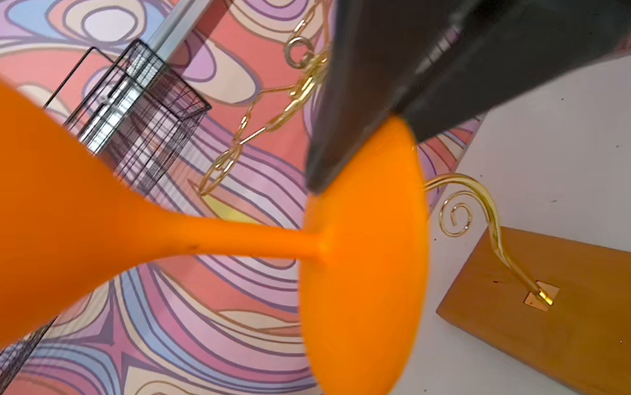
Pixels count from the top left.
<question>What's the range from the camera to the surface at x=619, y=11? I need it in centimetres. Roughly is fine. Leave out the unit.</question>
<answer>8</answer>
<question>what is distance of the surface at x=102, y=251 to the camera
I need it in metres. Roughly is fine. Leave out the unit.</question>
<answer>0.08</answer>
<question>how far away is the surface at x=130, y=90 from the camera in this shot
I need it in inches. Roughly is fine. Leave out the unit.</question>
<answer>19</answer>
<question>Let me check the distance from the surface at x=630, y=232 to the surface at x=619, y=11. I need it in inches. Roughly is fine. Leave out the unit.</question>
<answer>17</answer>
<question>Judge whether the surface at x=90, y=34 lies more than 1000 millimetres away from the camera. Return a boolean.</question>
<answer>false</answer>
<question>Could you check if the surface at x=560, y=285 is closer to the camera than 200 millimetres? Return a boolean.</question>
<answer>false</answer>
